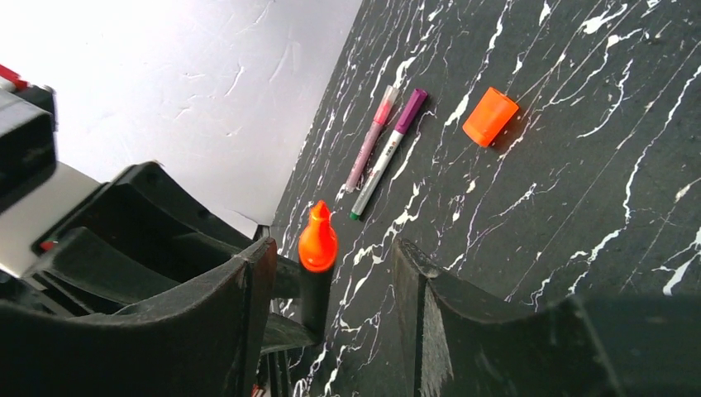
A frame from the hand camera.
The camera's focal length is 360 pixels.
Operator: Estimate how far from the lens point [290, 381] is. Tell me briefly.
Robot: From where the picture was taken, point [290, 381] is about 0.412 meters away.
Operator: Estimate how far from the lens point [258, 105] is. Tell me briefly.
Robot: From where the picture was taken, point [258, 105] is about 0.642 meters away.
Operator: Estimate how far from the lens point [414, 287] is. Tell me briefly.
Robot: From where the picture was taken, point [414, 287] is about 0.094 meters away.
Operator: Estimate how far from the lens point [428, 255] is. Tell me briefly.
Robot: From where the picture was taken, point [428, 255] is about 0.257 meters away.
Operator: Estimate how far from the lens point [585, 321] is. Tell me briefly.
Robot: From where the picture was taken, point [585, 321] is about 0.033 meters away.
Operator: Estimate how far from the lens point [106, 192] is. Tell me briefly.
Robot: From where the picture was taken, point [106, 192] is about 0.176 meters away.
